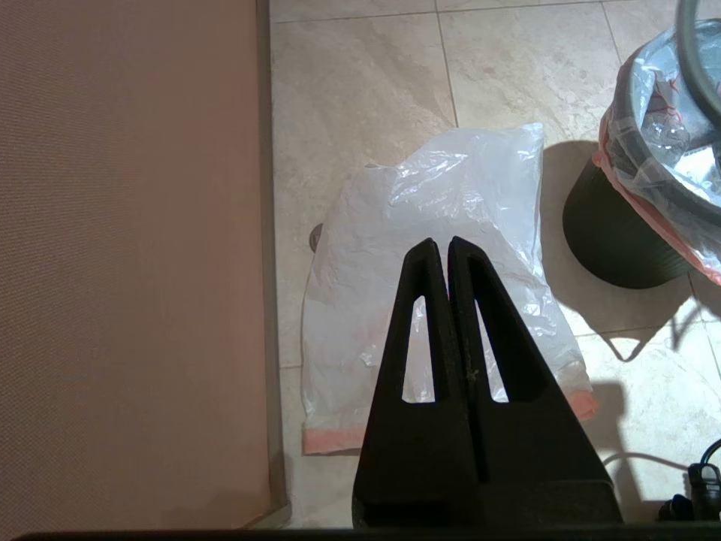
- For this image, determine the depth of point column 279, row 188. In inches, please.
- 29.6 inches
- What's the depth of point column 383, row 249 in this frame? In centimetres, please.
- 54.5 centimetres
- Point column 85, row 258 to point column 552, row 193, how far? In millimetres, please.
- 661 millimetres
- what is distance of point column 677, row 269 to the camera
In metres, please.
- 0.629 metres
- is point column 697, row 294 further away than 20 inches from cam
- yep
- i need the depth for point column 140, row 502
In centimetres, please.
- 31.1 centimetres
